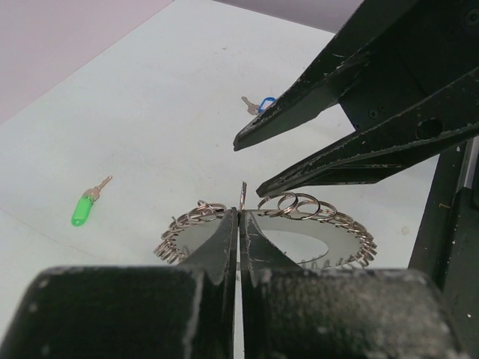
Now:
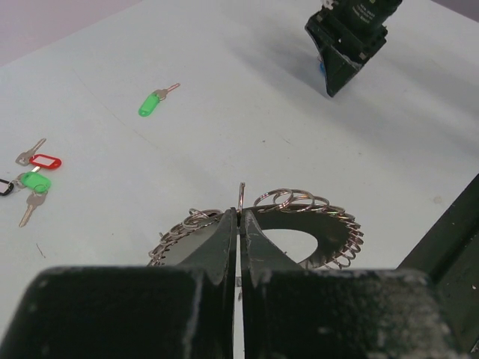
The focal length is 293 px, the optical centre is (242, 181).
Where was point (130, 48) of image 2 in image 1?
[47, 148]
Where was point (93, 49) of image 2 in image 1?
[3, 159]
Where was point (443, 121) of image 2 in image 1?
hidden
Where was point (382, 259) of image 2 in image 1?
hidden
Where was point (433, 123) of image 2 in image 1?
hidden
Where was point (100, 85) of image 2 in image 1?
[20, 200]
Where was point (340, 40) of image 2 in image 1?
moved
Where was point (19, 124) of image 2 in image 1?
out of view
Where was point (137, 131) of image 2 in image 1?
[76, 244]
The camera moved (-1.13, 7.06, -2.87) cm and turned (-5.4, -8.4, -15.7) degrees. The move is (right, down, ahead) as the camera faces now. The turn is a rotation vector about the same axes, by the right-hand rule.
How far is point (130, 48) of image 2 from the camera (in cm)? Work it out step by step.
In image 1: (47, 148)
Lens distortion: small
With the camera's turn undone = (47, 148) rotated by (5.4, 8.4, 15.7) degrees = (118, 80)
Disparity in y = 80 − 48 = 32 px
Pixels from centre = 80 − 181 = -101 px
Depth = (focal length × move down − pixels from centre × move ahead) ÷ disparity = (293 × 7.06 − (-101) × (-2.87)) ÷ 32 = (2068.58 − 289.87) ÷ 32 = 1778.71 ÷ 32 = 55.6 cm
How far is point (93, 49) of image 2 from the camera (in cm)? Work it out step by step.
In image 1: (3, 159)
Lens distortion: small
With the camera's turn undone = (3, 159) rotated by (5.4, 8.4, 15.7) degrees = (80, 81)
Disparity in y = 81 − 49 = 32 px
Pixels from centre = 81 − 181 = -100 px
Depth = (focal length × move down − pixels from centre × move ahead) ÷ disparity = (293 × 7.06 − (-100) × (-2.87)) ÷ 32 = (2068.58 − 287) ÷ 32 = 1781.58 ÷ 32 = 55.7 cm
